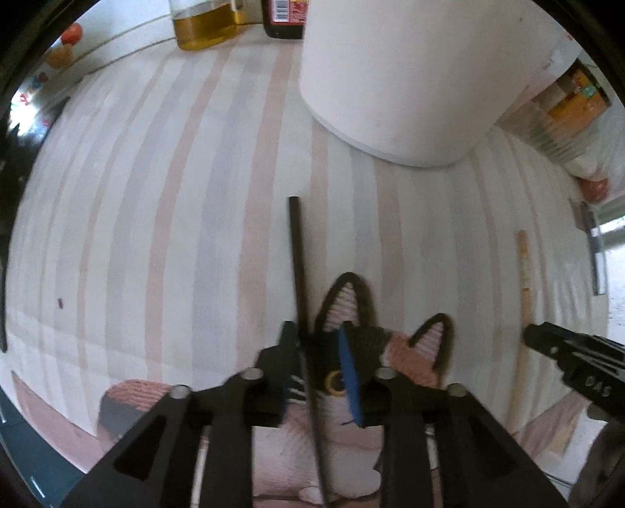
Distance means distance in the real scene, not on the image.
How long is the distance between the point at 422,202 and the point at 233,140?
0.441 feet

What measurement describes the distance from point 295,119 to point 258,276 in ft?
0.371

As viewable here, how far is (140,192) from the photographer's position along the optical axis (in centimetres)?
12.6

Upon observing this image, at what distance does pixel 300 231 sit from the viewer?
13.1cm

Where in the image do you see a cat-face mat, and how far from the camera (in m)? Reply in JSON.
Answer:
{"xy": [390, 351], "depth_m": 0.123}

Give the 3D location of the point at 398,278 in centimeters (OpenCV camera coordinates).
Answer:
(4.9, 0.8, 13.4)

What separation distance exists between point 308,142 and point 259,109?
0.162 ft

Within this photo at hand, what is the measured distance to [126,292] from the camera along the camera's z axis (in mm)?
114

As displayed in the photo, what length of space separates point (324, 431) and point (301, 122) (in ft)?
0.653

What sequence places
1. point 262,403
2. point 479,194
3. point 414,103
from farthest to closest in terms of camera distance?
1. point 479,194
2. point 414,103
3. point 262,403

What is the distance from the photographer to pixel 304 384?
11.6 centimetres

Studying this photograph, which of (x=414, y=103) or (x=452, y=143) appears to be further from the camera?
(x=452, y=143)

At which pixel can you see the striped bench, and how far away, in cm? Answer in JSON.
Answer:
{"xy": [156, 215], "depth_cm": 12.5}

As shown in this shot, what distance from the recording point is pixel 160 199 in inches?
4.99

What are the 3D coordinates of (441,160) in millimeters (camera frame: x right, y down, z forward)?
(85, -71, 134)

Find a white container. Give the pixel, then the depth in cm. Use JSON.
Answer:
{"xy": [410, 78], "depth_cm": 7.6}

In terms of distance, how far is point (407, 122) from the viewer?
0.101 metres

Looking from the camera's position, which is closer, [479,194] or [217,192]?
[217,192]

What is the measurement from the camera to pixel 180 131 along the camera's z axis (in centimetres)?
13.7

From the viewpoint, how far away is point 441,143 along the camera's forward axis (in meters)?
0.113

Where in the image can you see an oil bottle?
[203, 27]
